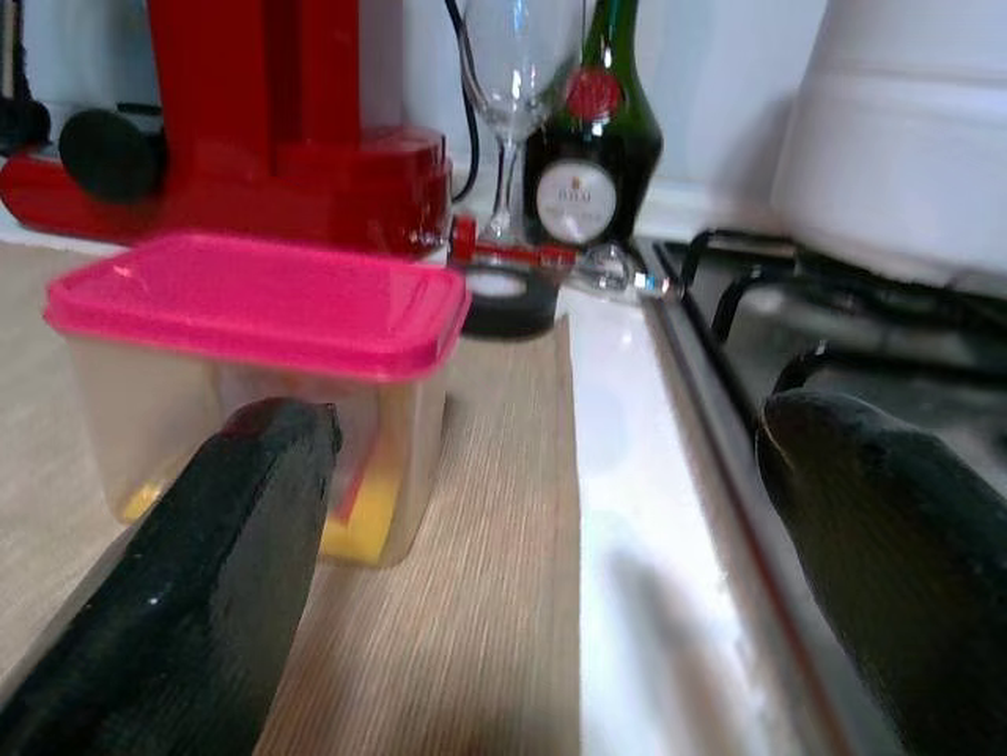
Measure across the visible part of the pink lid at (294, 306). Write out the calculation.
Actual size ≈ 9.3 cm
Opposite edges: (67, 275), (458, 329)
Size in the image = √((458 − 67)² + (329 − 275)²) = 395 px
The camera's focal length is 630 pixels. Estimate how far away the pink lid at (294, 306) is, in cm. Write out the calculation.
Depth = focal length × actual size ÷ size in the image = 630 × 9.3 ÷ 395 = 14.8 cm
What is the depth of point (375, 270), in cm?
18.2
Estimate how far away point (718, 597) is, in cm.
16.5
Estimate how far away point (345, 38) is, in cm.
35.9
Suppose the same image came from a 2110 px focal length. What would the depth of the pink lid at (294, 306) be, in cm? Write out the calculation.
Depth = focal length × actual size ÷ size in the image = 2110 × 9.3 ÷ 395 = 49.7 cm
